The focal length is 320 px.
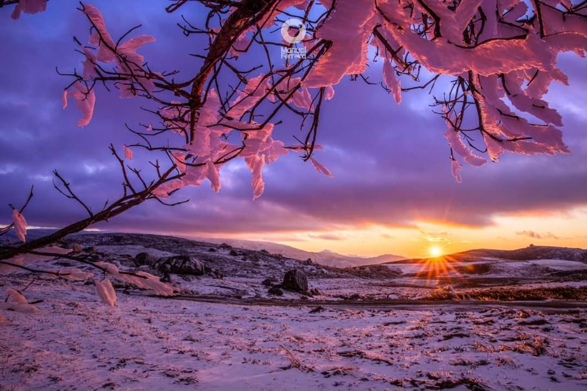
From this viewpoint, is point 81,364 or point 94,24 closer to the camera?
point 94,24

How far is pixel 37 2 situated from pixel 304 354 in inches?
183

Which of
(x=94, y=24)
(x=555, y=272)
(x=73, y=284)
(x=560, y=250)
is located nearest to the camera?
(x=94, y=24)

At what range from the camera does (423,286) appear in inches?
993

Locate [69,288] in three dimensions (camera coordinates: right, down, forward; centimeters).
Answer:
(-854, 356, 1235)

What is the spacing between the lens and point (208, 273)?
20.1m

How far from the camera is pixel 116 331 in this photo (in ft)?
19.6

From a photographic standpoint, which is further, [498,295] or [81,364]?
[498,295]

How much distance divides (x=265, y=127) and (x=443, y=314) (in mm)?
8935

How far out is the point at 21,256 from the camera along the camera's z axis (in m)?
2.10

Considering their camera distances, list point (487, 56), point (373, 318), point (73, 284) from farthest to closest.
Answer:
point (73, 284), point (373, 318), point (487, 56)

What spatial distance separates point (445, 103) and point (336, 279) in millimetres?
28468

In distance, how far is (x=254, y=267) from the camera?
2953cm

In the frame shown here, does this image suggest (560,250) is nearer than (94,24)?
No

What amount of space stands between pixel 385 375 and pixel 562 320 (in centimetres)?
482

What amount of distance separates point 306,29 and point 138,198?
1262 millimetres

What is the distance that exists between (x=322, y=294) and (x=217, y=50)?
1721cm

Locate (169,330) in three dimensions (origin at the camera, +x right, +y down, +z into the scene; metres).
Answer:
(-2.54, 2.77, 6.62)

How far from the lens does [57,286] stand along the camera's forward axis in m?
12.7

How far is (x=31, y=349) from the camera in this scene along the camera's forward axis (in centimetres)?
456

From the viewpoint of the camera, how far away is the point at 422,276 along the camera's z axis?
138 feet

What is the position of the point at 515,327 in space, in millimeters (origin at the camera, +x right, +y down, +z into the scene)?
(3896, 2325, 5676)

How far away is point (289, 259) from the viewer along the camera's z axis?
129ft
